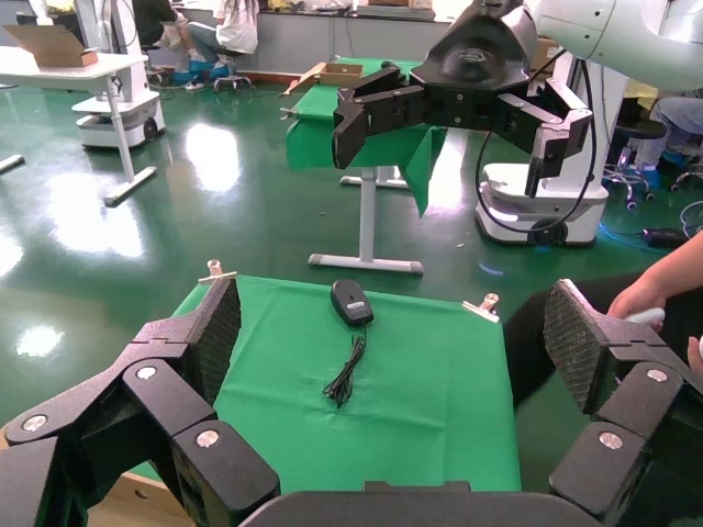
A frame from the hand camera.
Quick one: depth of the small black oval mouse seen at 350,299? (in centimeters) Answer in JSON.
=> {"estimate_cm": 82.3}
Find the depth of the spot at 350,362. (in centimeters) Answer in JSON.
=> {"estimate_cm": 72.5}
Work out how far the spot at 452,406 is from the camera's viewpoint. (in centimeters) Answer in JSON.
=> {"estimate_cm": 69.1}
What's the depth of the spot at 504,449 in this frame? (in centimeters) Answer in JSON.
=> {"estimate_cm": 63.5}
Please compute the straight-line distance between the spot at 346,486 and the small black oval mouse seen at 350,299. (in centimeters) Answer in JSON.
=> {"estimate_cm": 32.0}
